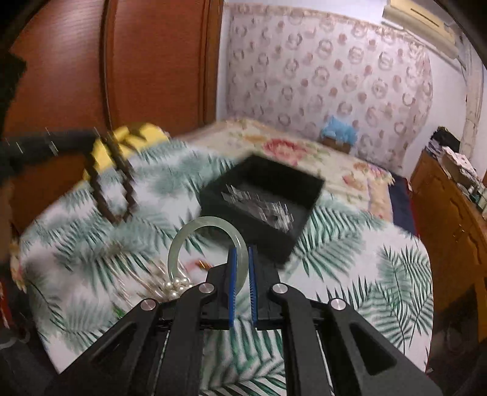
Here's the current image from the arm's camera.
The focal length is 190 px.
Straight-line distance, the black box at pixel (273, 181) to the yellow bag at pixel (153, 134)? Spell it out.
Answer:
twenty-four inches
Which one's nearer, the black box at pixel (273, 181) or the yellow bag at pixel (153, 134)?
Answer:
the black box
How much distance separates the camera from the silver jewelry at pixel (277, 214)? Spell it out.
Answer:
ten inches
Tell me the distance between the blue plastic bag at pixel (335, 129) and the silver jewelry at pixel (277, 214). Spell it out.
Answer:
seventy-three inches
